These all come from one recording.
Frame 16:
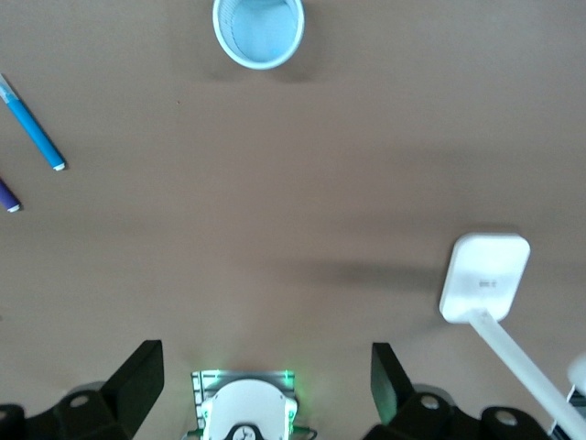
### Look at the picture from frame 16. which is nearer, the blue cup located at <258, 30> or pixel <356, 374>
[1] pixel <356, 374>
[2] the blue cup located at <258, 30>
[2] the blue cup located at <258, 30>

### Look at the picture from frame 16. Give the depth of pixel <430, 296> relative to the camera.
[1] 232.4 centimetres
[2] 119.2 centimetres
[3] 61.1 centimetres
[3] 61.1 centimetres

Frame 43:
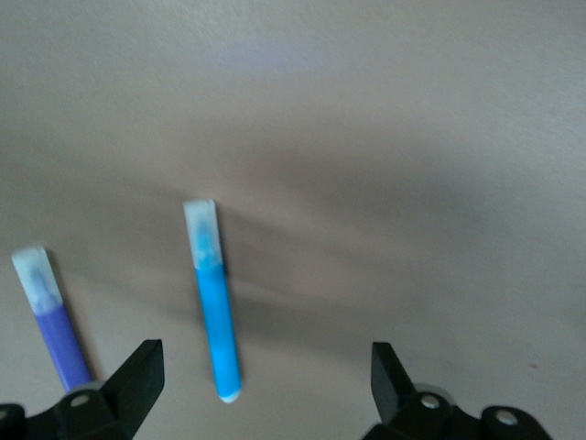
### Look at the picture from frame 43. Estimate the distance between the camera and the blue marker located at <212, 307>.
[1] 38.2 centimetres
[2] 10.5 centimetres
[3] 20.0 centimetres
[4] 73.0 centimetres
[3] 20.0 centimetres

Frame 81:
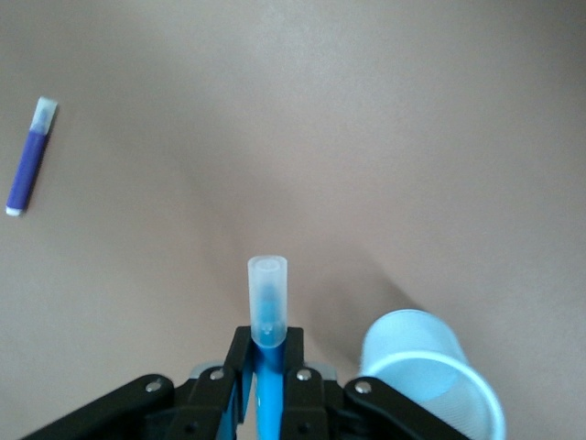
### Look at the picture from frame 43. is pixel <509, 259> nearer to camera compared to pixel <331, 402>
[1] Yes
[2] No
[1] Yes

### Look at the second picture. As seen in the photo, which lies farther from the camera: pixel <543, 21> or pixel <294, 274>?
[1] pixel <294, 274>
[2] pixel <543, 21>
[1] pixel <294, 274>

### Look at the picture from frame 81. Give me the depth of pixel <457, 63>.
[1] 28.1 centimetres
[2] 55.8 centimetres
[1] 28.1 centimetres

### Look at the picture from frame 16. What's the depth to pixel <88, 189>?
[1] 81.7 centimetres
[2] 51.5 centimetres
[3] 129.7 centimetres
[2] 51.5 centimetres

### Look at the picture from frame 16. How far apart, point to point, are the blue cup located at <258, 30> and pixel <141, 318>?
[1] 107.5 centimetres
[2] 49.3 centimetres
[2] 49.3 centimetres

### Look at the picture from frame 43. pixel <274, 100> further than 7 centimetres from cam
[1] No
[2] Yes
[2] Yes

